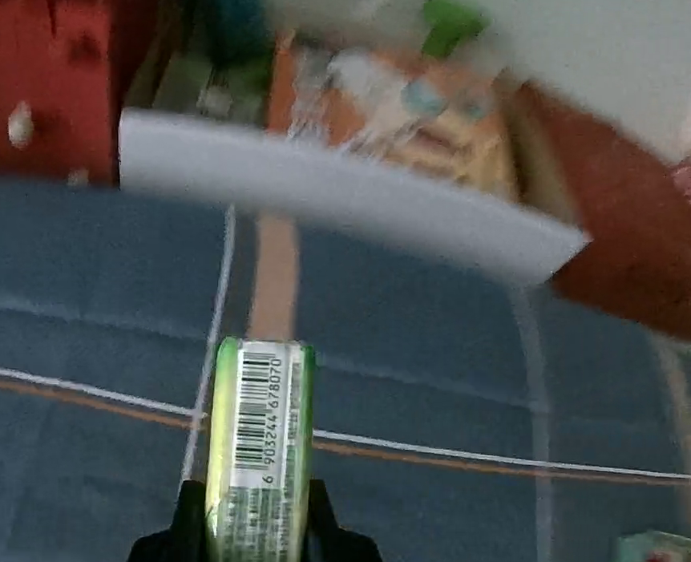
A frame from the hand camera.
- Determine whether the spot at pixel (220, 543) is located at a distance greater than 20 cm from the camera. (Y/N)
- N
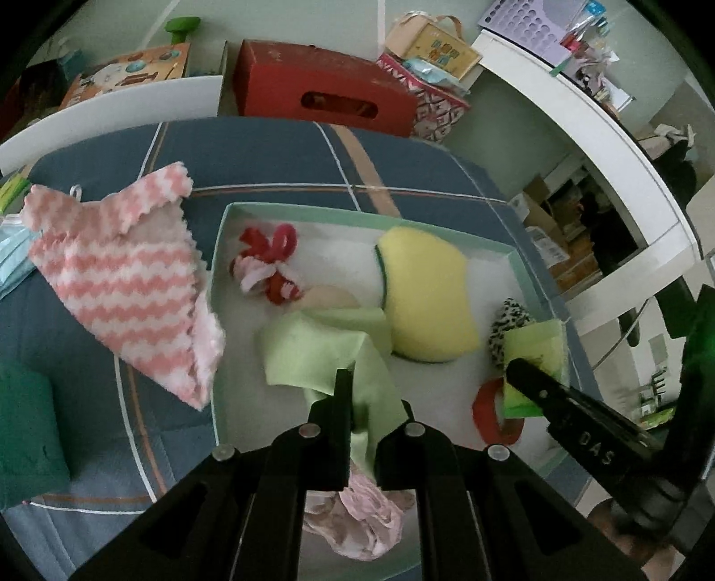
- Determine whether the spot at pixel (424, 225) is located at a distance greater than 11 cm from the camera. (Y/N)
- Y
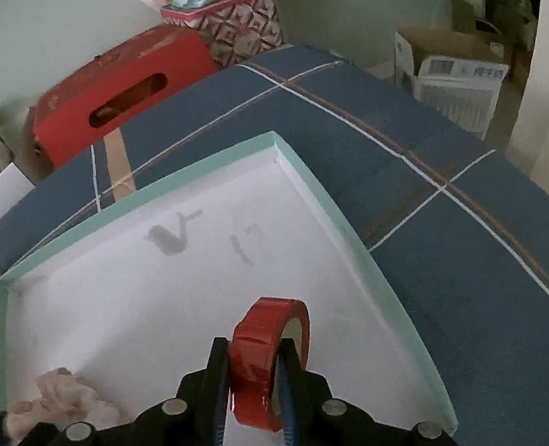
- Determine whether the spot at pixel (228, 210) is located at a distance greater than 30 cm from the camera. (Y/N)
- N
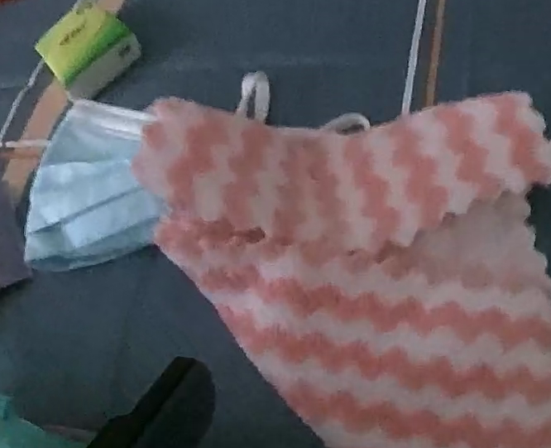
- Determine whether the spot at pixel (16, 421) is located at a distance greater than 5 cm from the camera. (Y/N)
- Y
